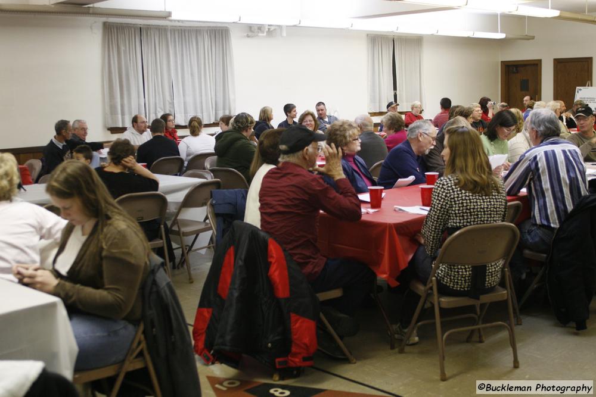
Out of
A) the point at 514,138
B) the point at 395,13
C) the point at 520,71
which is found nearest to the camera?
the point at 514,138

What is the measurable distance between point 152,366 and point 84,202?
2.06 ft

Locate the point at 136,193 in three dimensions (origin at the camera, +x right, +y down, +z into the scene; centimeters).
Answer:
(-108, -4, 440)

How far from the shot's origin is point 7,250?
264cm

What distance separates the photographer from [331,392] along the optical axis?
2.99m

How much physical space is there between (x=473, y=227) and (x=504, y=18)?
14356 mm

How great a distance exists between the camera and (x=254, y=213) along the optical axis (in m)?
3.56

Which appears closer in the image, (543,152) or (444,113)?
(543,152)

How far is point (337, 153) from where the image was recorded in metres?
3.42

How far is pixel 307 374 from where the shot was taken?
10.5 ft

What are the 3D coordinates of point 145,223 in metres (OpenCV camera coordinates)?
(-1.05, 0.17, 4.54)

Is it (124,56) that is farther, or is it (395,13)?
(395,13)

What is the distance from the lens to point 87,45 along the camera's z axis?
30.6ft

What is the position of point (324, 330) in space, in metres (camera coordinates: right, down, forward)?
(0.14, 0.70, 3.49)

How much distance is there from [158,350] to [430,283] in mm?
1421

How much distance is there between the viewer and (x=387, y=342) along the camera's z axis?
3.59 metres

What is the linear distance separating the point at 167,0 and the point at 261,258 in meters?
8.13

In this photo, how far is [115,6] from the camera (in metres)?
9.52

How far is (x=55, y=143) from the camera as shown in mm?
7613

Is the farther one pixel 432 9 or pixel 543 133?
pixel 432 9

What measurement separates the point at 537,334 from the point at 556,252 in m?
0.47

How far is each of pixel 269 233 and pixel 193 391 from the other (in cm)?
102

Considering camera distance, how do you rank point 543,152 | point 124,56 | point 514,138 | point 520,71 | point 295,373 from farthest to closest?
point 520,71, point 124,56, point 514,138, point 543,152, point 295,373
